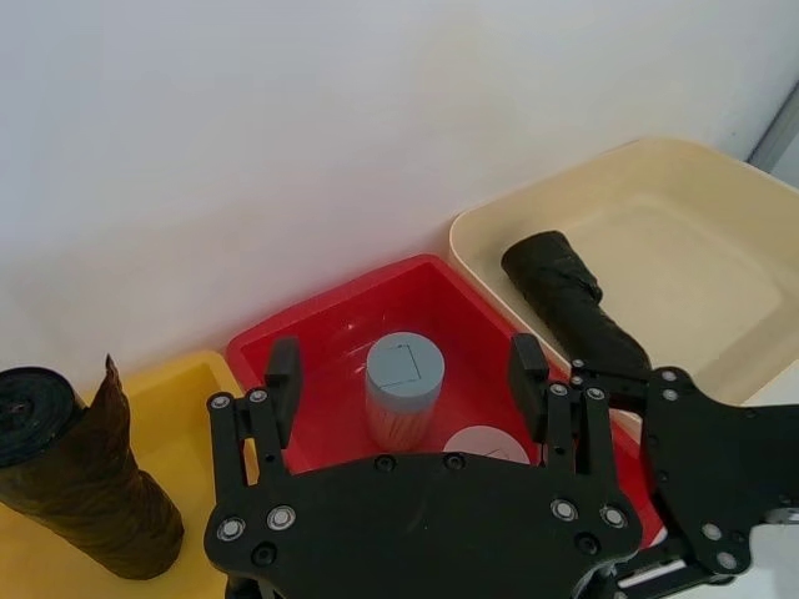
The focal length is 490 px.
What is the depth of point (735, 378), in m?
0.406
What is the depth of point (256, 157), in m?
0.287
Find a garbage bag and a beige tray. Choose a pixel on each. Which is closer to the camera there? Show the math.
Garbage bag: pixel (574, 306), depth ≈ 41.3 cm
Beige tray: pixel (699, 250), depth ≈ 53.1 cm
Comparison: 41.3 < 53.1
Closer: garbage bag
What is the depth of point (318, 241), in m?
0.356
